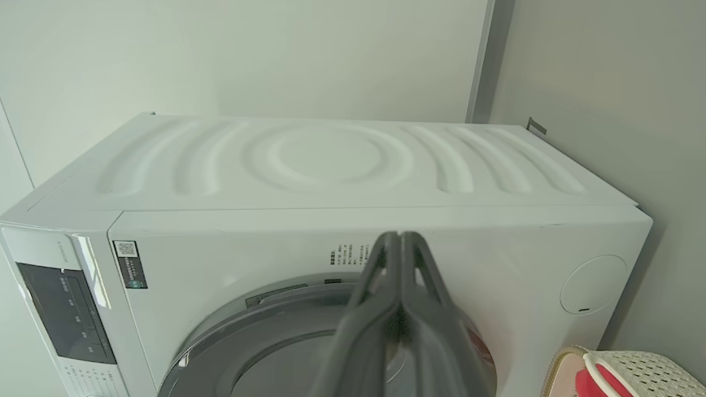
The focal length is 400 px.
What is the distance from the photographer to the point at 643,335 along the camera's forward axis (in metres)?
0.558

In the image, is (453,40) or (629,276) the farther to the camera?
(453,40)

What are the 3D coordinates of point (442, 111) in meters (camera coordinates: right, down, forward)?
(0.244, -0.234, 1.098)

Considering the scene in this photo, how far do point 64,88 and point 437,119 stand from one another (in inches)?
35.83

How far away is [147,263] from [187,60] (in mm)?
705

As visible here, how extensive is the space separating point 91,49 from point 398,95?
722mm

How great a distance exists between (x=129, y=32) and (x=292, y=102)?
382 mm

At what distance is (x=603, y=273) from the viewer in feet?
1.707

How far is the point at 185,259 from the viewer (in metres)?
0.454

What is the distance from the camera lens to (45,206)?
48.9 centimetres

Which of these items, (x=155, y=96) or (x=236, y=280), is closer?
(x=236, y=280)

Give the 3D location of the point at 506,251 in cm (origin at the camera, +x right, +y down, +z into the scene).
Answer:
(19.3, 6.7, 48.7)

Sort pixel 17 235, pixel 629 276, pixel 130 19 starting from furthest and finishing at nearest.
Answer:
pixel 130 19 → pixel 629 276 → pixel 17 235

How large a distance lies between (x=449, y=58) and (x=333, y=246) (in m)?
0.763

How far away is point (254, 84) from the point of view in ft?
3.409

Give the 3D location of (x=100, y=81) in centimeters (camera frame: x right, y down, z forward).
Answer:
(-59.2, -27.1, 100.7)

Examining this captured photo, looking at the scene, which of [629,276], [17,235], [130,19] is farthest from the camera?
[130,19]

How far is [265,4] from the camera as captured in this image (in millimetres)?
969

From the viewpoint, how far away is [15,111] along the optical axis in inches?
39.17

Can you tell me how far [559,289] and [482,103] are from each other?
713mm

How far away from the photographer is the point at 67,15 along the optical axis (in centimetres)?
94.3

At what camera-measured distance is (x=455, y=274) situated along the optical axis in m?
0.488

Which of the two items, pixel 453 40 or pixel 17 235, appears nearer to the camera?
pixel 17 235
